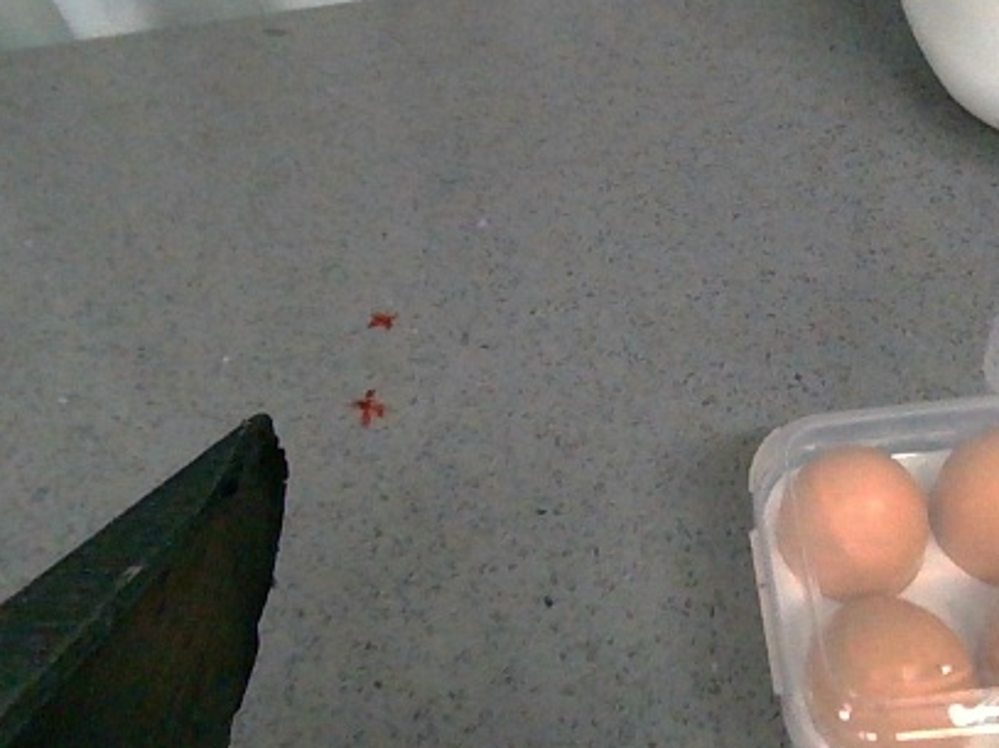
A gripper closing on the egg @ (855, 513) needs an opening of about 4.0 centimeters.
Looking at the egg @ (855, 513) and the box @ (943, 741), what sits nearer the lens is the box.
